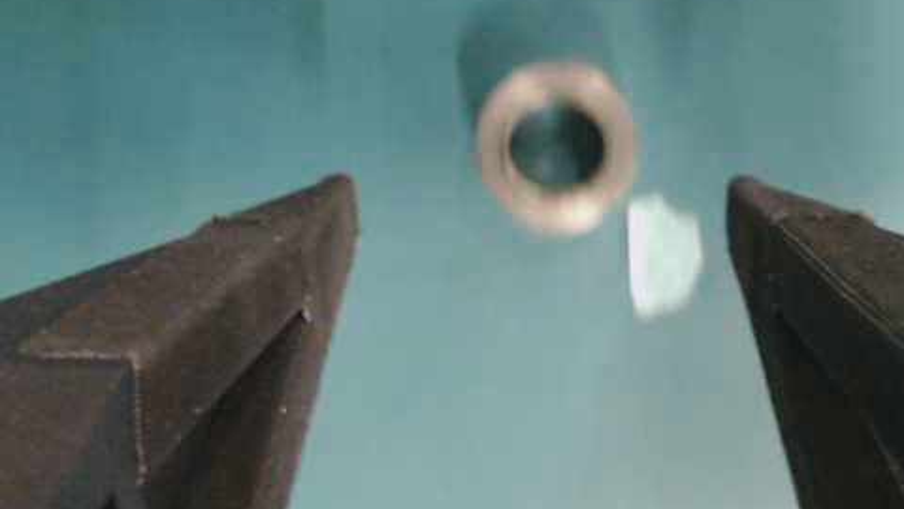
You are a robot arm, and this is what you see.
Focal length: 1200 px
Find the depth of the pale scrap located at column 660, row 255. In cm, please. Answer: 19.5cm.
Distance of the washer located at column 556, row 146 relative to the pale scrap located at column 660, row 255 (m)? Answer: 0.026m.
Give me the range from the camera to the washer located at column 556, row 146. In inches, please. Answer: 7.3in.
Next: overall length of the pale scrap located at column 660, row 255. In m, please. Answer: 0.019m.
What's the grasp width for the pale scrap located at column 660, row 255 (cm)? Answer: 1.2cm.
